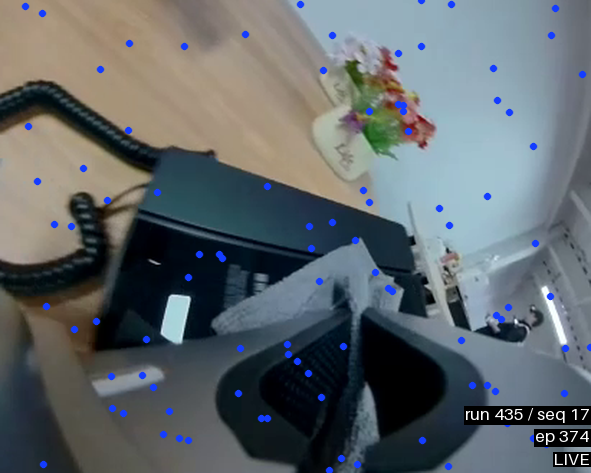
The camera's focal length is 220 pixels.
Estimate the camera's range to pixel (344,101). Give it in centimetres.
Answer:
48.8 cm
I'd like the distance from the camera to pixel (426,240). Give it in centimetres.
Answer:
98.6 cm
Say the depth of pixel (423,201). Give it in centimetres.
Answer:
192.0 cm
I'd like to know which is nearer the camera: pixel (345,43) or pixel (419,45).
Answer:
pixel (345,43)
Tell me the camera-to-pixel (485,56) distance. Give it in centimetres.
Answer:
69.4 cm
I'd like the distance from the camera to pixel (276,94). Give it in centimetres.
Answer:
29.1 cm
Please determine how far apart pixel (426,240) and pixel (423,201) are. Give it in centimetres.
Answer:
118.1 cm
